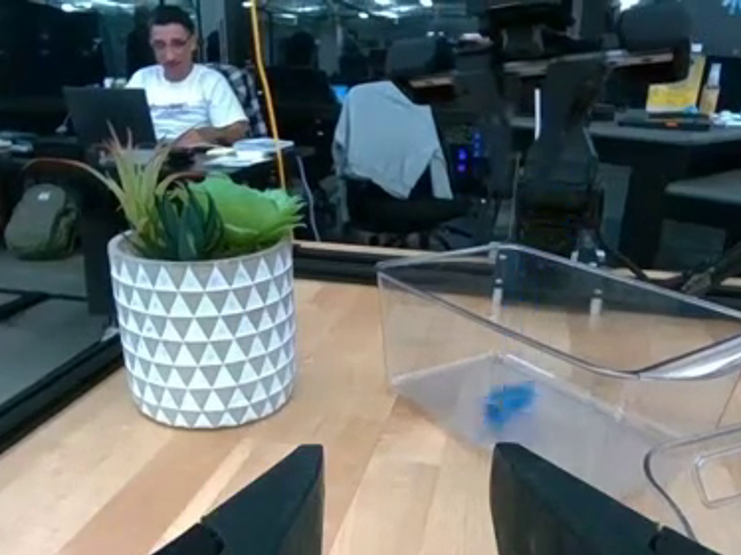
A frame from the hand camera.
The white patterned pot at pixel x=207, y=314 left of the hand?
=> yes
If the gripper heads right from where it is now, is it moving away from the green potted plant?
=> yes
